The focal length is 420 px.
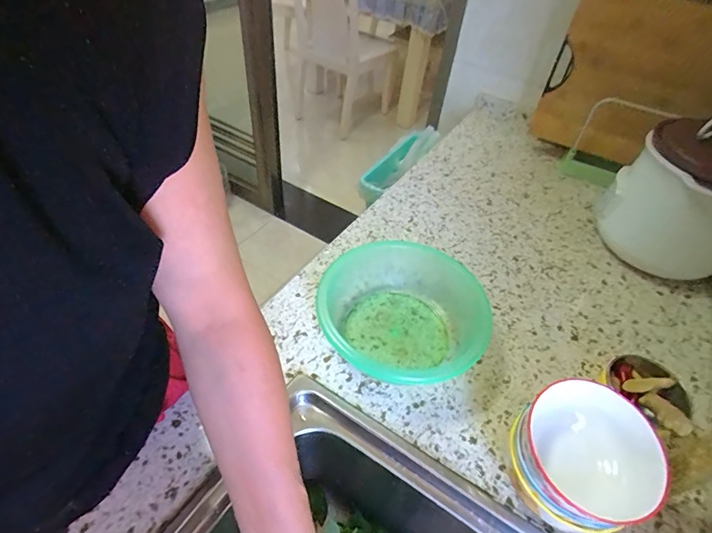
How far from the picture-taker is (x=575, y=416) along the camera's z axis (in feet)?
1.452

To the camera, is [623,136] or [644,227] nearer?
[644,227]

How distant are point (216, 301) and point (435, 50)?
7.002 ft

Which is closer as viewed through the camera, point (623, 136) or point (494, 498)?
point (494, 498)

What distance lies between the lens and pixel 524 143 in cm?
101.0

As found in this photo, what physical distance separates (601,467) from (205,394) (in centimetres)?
38.7

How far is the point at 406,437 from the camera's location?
19.58 inches

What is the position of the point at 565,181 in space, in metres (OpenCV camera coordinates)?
(0.457, -0.186, 0.910)

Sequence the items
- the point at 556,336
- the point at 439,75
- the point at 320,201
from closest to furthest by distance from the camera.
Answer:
the point at 556,336 → the point at 439,75 → the point at 320,201

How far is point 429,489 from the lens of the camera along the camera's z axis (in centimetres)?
46.8

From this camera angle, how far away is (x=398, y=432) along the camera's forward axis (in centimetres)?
50.0

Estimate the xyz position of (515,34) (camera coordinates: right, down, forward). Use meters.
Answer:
(0.369, -0.537, 0.964)

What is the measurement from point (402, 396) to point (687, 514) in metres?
0.336

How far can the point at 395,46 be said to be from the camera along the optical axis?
2.325 m

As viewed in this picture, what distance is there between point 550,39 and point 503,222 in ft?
1.385

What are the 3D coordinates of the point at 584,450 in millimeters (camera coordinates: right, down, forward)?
(237, 191, 432)

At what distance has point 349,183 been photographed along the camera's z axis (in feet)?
7.956

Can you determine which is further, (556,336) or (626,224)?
(626,224)

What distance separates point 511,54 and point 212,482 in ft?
3.465

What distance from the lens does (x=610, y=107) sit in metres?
0.829

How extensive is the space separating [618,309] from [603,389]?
301 millimetres

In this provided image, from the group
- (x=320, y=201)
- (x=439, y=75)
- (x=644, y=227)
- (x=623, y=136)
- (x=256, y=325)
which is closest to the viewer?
(x=256, y=325)

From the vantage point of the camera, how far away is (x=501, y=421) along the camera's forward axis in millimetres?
520
